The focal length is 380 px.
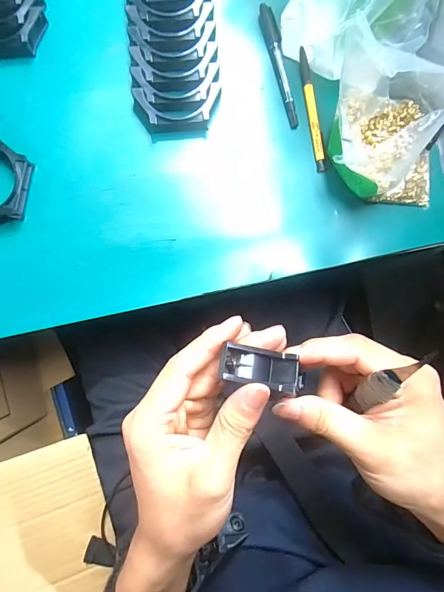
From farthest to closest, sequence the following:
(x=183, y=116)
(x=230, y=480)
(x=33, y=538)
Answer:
(x=33, y=538), (x=183, y=116), (x=230, y=480)

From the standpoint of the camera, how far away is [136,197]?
398 mm

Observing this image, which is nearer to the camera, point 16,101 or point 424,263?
point 16,101

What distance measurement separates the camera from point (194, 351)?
0.209 meters

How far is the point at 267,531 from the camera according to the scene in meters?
0.366

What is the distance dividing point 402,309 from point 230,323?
77.1cm

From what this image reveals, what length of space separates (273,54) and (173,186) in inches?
7.10

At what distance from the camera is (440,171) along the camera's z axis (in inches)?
15.88

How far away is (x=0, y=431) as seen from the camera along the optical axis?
1.769 feet

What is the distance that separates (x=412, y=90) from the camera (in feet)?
1.266

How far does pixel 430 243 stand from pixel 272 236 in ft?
0.568

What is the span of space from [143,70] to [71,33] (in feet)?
0.321

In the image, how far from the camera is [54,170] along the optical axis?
1.300 feet

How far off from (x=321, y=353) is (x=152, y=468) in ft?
0.375

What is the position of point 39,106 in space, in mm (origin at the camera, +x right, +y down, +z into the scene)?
(-196, -203, 402)

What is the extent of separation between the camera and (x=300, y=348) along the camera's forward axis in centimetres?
22.8

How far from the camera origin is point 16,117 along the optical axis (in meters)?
0.399

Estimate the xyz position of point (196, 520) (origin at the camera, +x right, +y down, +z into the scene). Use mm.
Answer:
(-13, 119, 204)

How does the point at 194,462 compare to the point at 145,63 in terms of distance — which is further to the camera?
the point at 145,63

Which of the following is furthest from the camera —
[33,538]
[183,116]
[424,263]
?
[424,263]

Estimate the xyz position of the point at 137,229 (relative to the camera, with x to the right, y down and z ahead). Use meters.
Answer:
(-0.089, -0.071, 0.401)

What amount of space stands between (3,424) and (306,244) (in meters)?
0.489

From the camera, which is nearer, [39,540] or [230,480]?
[230,480]
